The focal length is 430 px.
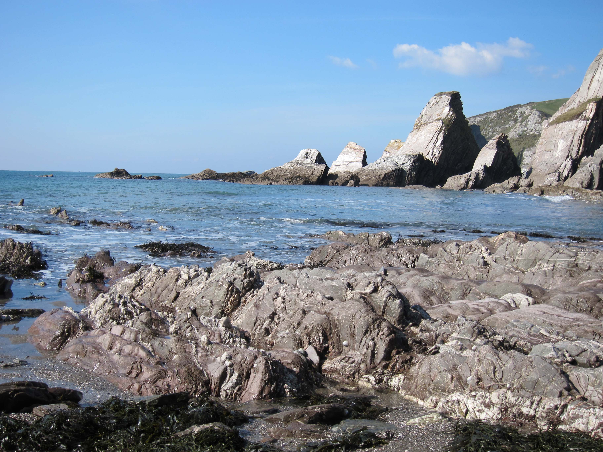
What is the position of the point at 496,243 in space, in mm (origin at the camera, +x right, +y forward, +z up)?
(4871, 10609, -443)

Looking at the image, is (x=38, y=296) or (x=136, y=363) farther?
(x=38, y=296)

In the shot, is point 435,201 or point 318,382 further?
point 435,201

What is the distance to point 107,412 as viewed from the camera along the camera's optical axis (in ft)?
11.9

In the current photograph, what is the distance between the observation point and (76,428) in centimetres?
331

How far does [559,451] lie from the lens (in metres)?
3.16

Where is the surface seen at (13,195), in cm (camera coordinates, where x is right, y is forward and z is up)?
(-2257, 3334, 236)

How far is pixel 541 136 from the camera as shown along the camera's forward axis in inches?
2391

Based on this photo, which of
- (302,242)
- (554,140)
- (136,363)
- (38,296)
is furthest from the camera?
(554,140)

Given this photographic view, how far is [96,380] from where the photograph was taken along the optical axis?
4.38 m

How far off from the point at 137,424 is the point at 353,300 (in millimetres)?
2818

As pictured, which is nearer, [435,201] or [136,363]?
[136,363]

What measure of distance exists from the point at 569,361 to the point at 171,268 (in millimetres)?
6125

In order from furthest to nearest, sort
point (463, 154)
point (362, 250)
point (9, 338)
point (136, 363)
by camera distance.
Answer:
point (463, 154)
point (362, 250)
point (9, 338)
point (136, 363)

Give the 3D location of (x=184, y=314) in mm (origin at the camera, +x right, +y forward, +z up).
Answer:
(-1513, 5516, -1151)

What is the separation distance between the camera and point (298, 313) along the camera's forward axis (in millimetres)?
5387

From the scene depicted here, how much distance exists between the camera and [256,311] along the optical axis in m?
5.73

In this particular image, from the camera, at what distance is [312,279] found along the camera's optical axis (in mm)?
6180

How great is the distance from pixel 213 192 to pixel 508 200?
101 feet

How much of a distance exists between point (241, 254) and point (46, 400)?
8596 mm

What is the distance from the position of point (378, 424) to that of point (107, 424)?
7.28 ft

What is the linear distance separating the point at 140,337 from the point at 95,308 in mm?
1377

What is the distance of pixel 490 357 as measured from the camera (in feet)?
13.8
